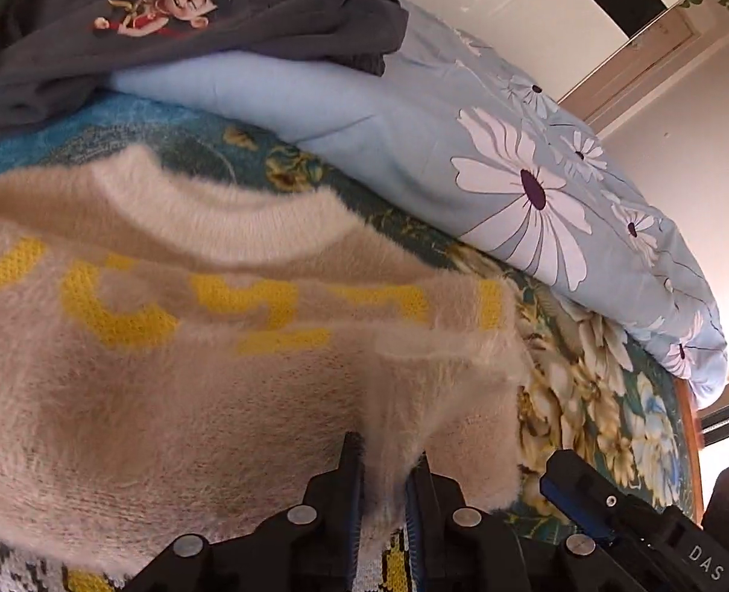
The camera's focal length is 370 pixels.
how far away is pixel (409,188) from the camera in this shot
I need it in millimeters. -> 275
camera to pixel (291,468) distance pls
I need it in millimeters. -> 110
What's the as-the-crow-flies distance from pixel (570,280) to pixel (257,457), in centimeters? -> 33.9
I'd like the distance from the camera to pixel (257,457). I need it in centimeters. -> 10.7
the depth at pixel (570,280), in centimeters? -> 33.3
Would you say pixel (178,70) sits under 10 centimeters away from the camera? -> Nope
